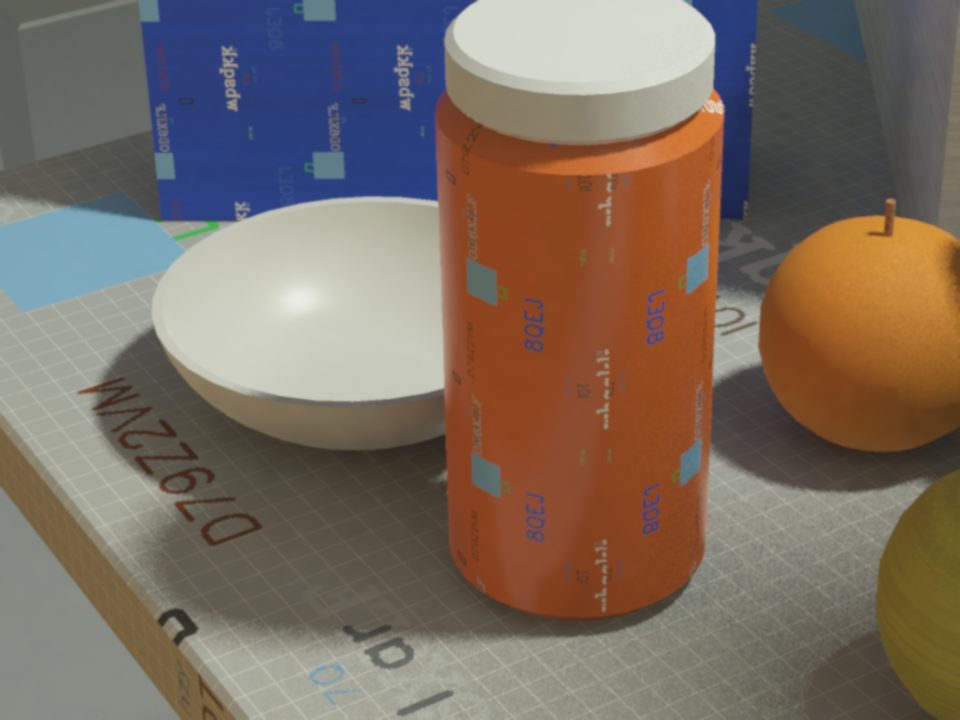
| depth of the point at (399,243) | 69 centimetres |
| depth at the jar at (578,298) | 52 centimetres |
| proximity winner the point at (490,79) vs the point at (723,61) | the point at (490,79) |
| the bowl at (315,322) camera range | 69 centimetres |
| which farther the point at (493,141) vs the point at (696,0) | the point at (696,0) |
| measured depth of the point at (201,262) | 67 centimetres |
